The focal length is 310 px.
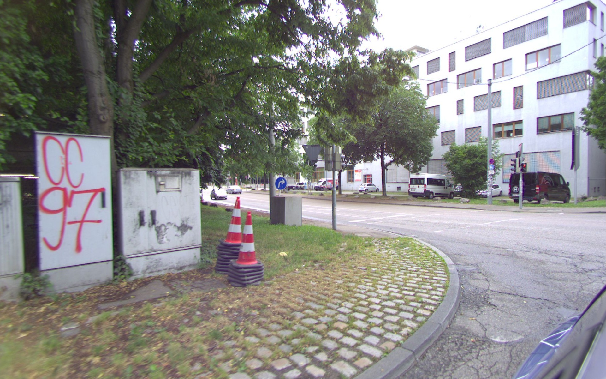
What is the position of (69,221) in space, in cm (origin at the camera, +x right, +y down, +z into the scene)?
(-294, 44, 401)

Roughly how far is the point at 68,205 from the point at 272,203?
10.3m

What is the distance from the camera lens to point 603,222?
1231 centimetres

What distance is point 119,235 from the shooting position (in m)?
4.66

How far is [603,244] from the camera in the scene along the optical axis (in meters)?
8.03

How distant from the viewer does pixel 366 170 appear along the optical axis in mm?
59230

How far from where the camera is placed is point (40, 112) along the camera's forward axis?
15.0 feet

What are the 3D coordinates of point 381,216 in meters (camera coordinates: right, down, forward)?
(4.62, 1.65, 17.65)

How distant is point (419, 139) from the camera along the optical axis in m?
30.9

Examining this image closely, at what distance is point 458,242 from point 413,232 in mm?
2537

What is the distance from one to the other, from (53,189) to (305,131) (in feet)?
19.2

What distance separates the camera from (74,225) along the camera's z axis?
13.3 ft

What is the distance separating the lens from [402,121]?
32.6m

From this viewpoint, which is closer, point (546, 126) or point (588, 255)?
point (588, 255)

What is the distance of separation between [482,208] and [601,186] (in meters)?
23.0

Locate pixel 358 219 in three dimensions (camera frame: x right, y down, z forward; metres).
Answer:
(3.13, 1.72, 16.41)

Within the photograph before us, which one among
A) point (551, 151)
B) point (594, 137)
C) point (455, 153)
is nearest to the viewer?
point (455, 153)

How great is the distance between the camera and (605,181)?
3386cm

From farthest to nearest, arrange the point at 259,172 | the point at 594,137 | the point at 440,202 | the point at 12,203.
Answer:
the point at 594,137 → the point at 440,202 → the point at 259,172 → the point at 12,203

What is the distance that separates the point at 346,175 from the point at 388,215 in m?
46.9

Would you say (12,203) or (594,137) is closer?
(12,203)

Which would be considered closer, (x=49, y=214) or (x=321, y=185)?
(x=49, y=214)

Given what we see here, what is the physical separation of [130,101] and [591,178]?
42015 millimetres
